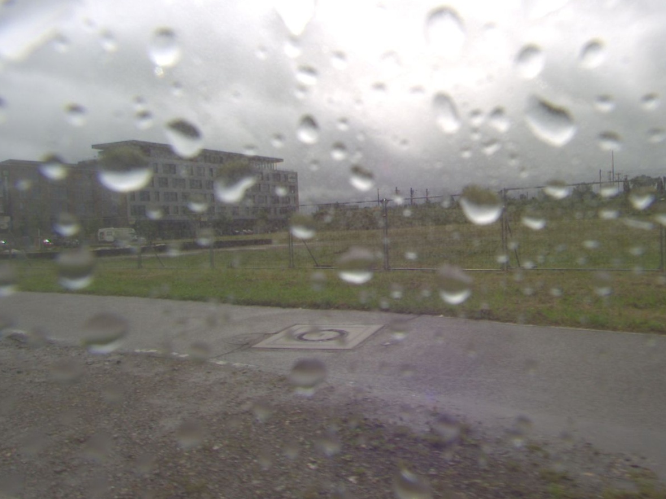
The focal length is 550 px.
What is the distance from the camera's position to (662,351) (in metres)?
5.26

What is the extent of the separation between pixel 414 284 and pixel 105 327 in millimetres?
5436

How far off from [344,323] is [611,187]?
697 centimetres

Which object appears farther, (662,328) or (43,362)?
(43,362)

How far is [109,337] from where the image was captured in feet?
27.1

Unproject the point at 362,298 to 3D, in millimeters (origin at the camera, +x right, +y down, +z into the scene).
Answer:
(528, 805, 9402)

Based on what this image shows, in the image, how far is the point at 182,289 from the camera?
41.4ft

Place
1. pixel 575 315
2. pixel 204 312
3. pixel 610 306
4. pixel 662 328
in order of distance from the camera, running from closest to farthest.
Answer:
1. pixel 662 328
2. pixel 575 315
3. pixel 610 306
4. pixel 204 312

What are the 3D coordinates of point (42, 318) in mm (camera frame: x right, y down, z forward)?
(-4966, 1150, 10292)

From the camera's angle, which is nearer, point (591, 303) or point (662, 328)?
point (662, 328)

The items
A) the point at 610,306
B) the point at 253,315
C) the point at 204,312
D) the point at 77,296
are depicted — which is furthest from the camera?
the point at 77,296

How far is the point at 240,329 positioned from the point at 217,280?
6.13m

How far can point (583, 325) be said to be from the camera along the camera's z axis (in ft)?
21.3

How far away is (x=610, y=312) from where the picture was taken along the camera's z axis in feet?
22.7

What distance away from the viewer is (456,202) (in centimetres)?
1356

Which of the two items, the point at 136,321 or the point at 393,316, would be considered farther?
the point at 136,321

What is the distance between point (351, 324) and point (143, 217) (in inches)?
612

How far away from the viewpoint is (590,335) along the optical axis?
605 centimetres

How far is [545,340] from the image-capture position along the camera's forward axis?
239 inches

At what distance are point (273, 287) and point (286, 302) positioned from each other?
239 cm

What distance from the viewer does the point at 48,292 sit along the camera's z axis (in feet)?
47.5

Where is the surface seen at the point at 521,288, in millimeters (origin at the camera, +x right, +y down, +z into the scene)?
(3392, 667, 9627)

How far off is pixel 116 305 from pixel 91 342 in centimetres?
333
